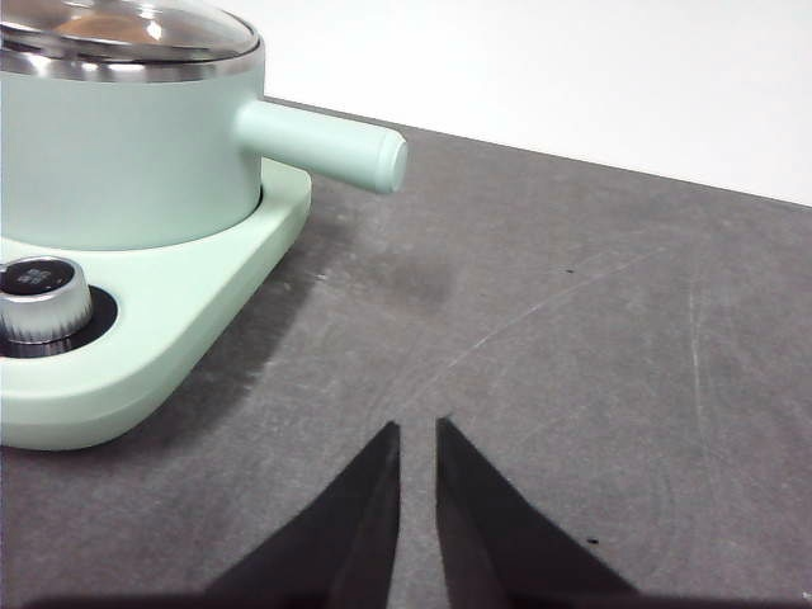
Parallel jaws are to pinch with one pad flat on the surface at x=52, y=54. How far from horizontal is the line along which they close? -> Around 14°
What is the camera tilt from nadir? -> Around 56°
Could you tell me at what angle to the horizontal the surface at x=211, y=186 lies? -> Around 89°
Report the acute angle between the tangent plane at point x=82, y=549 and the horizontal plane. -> Around 0°
